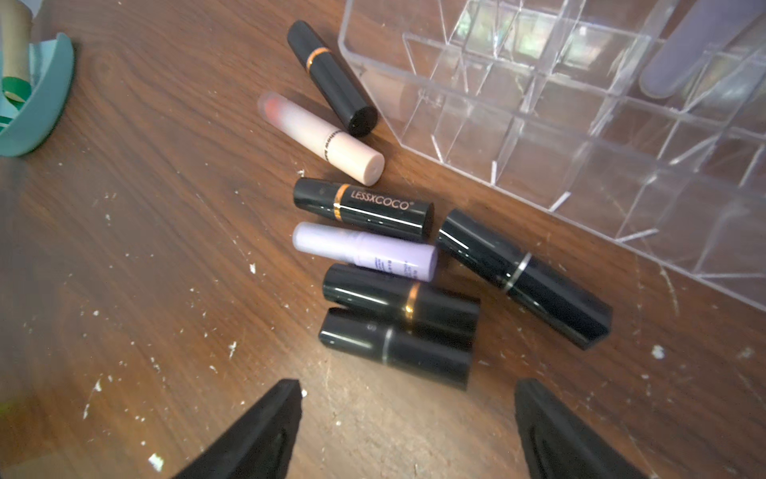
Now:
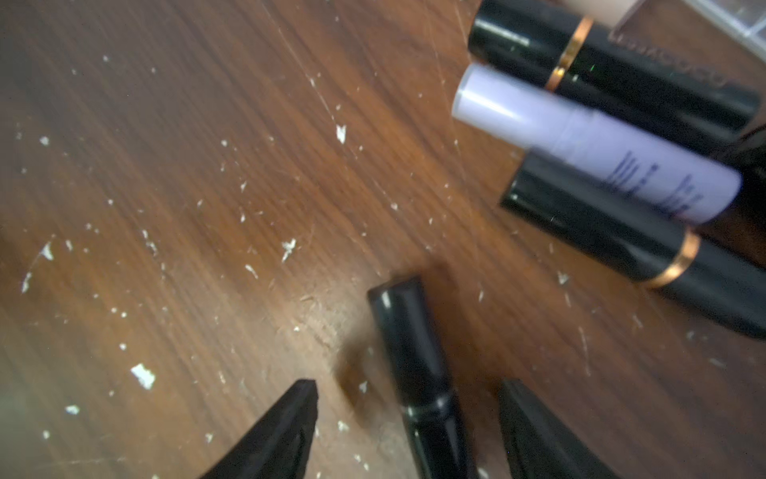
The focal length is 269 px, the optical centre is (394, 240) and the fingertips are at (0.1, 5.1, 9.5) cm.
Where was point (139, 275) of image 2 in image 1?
[150, 389]
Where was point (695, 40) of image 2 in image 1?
[421, 171]
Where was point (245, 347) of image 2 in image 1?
[214, 423]
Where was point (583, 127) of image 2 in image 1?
[353, 243]
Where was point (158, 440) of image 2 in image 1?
out of view
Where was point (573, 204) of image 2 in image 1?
[353, 284]
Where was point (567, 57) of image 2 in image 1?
[336, 208]
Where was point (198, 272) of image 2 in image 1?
[183, 378]
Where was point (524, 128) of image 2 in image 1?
[330, 249]
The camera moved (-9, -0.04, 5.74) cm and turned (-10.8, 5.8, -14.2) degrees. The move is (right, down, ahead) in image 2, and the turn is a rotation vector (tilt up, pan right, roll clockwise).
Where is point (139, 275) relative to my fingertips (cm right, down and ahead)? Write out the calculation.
Match in image 1: (150, 389)
Lens distortion: small
With the camera's turn undone = (150, 389) rotated by (10.8, -5.8, 14.2) degrees = (89, 273)
Parallax in x = 89 - 139 = -50 px
Pixels from centre = 89 - 394 = -305 px
Depth = (focal length × move right - pixels from centre × move ahead) / parallax = (269 × (-9) - (-305) × 5.74) / (-50) = (-2421 - (-1750.7)) / (-50) = -670.3 / (-50) = 13.4 cm
Right of the camera ≈ -12.8 cm
Down from the camera ≈ 1.6 cm
From the fingertips = (right, down, depth) - fingertips = (-12.8, 1.6, 13.4) - (0.1, 5.1, 9.5) = (-12.9, -3.5, 3.9) cm
Between the fingers? no
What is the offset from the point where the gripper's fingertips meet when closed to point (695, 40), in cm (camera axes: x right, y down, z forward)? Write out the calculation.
Match in image 1: (421, 171)
Lens distortion: small
With the camera's turn undone = (421, 171) rotated by (10.8, -5.8, 14.2) degrees = (418, 121)
Parallax in x = 418 - 695 = -277 px
Pixels from centre = 418 - 394 = 24 px
Depth = (focal length × move right - pixels from centre × move ahead) / parallax = (269 × (-9) - 24 × 5.74) / (-277) = (-2421 - 137.76) / (-277) = -2558.76 / (-277) = 9.2 cm
Right of the camera ≈ 10.4 cm
Down from the camera ≈ -6.5 cm
From the fingertips = (right, down, depth) - fingertips = (10.4, -6.5, 9.2) - (0.1, 5.1, 9.5) = (10.3, -11.6, -0.3) cm
Between the fingers? no
